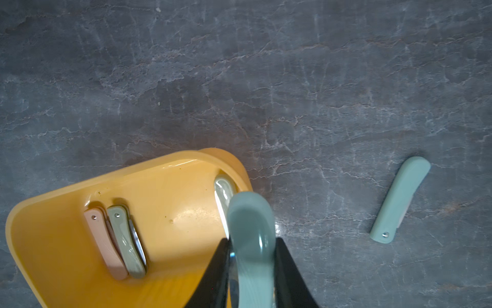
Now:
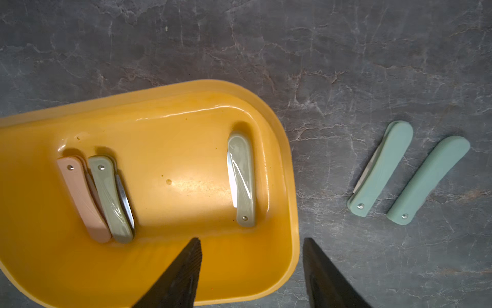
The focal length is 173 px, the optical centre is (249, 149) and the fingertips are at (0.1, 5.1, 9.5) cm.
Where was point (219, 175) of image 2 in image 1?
[212, 211]
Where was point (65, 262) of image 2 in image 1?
[91, 299]
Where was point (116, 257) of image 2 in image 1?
[133, 292]
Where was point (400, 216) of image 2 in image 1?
[381, 235]
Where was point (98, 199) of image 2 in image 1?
[116, 242]
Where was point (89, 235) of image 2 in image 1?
[110, 273]
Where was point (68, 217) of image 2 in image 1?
[92, 260]
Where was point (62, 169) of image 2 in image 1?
[88, 219]
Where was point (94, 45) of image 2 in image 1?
[108, 122]
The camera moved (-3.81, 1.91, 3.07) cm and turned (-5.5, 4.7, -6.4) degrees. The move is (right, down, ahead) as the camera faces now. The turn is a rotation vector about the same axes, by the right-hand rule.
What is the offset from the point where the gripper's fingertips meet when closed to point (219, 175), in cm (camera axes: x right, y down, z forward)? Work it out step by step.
Same point in image 1: (212, 211)
Lens distortion: small
Without the rotation = (212, 211) rotated by (5.5, -4.7, 6.4) degrees = (192, 189)
Parallax in x = 192 − 219 = -27 px
Pixels from centre = 192 − 249 = -57 px
Depth = (focal length × move right − pixels from centre × move ahead) / parallax = (173 × (-3.81) − (-57) × 3.07) / (-27) = (-659.13 − (-174.99)) / (-27) = -484.14 / (-27) = 17.9 cm
Right of the camera ≈ -3.0 cm
Down from the camera ≈ 2.4 cm
Offset = (right, down, depth) − fingertips = (-3.0, 2.4, 17.9) − (0.1, 5.1, 9.5) = (-3.1, -2.7, 8.4) cm
Would closing now pinch that exact spot? no
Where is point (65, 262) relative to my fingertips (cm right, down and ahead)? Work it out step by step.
Same point in image 1: (91, 299)
Lens distortion: small
Without the rotation = (91, 299) rotated by (5.5, -4.7, 6.4) degrees = (60, 264)
Parallax in x = 60 − 65 = -5 px, too small to triangulate
Depth by eye ≈ 18.3 cm
Right of the camera ≈ -19.5 cm
Down from the camera ≈ 11.1 cm
Offset = (right, down, depth) − fingertips = (-19.5, 11.1, 18.3) − (0.1, 5.1, 9.5) = (-19.6, 6.0, 8.8) cm
Would closing now pinch that exact spot? no
